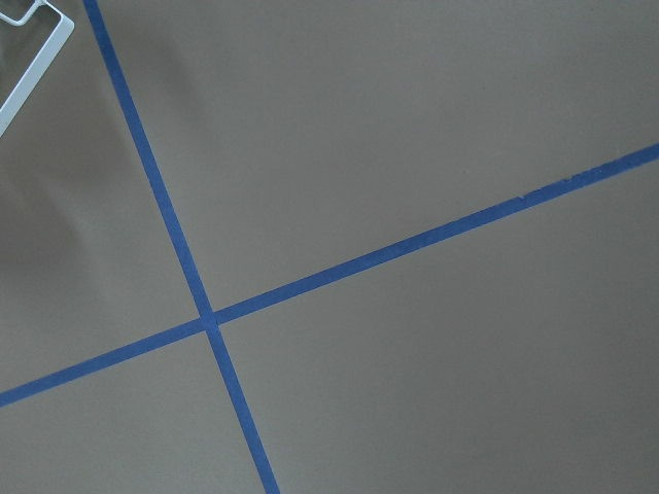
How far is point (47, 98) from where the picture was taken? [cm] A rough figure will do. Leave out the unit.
34
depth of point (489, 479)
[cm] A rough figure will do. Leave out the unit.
33
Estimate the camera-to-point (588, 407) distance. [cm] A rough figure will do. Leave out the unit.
32
